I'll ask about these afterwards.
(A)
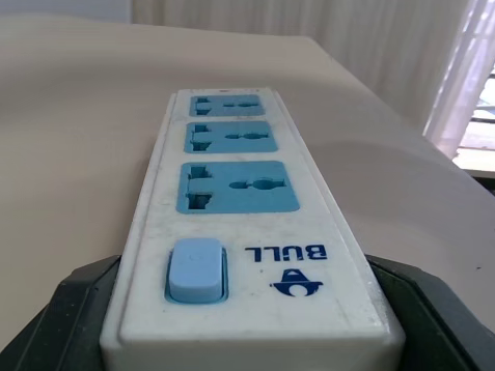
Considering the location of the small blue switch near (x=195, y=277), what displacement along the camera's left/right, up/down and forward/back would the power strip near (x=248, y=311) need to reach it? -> Left 1.0 centimetres; up 0.6 centimetres; forward 0.3 centimetres
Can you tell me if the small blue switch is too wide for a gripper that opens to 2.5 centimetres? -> No
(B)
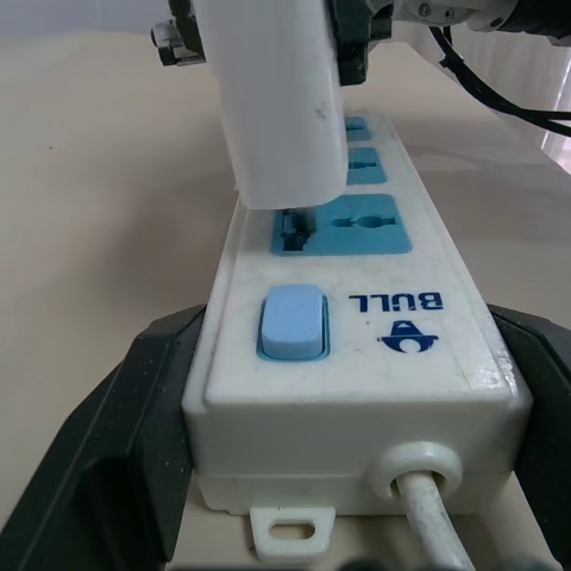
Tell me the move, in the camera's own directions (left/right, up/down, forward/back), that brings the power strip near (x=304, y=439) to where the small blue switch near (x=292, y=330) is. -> Left 0.2 centimetres; up 1.8 centimetres; forward 0.4 centimetres
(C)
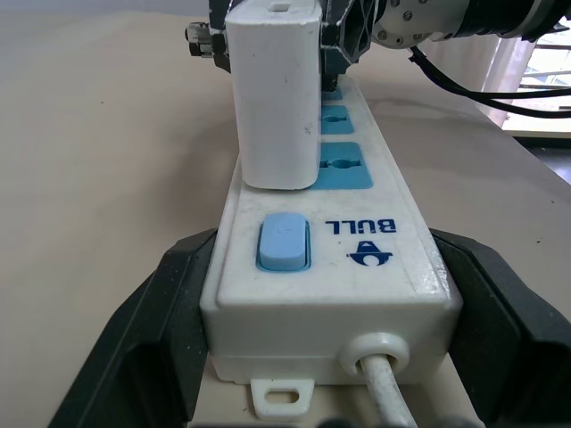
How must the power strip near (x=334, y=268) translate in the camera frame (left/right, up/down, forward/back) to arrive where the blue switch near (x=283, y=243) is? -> Left 1.2 centimetres; up 0.6 centimetres; forward 0.2 centimetres
